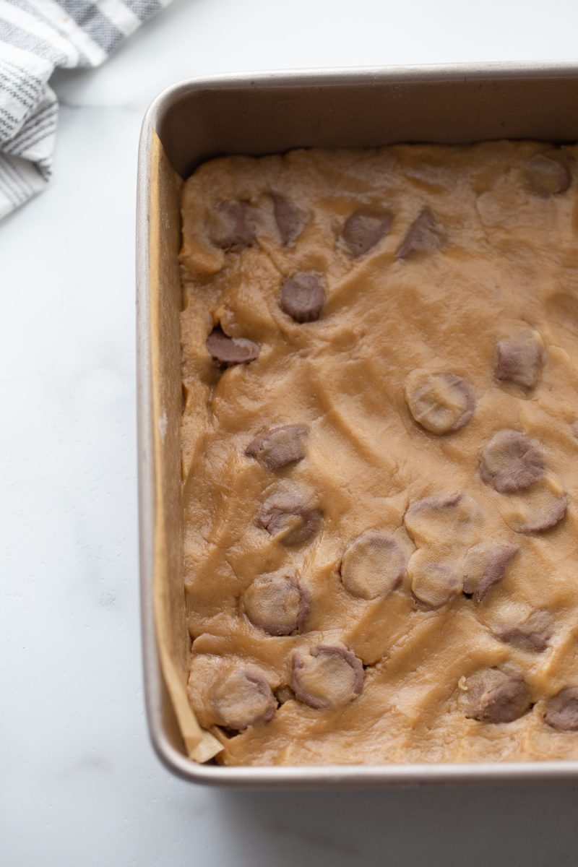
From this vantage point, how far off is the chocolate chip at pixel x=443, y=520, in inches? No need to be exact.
13 inches.

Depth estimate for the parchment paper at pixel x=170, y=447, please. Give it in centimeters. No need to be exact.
33 centimeters.

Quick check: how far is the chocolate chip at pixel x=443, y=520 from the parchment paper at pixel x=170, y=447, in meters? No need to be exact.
0.09 meters.

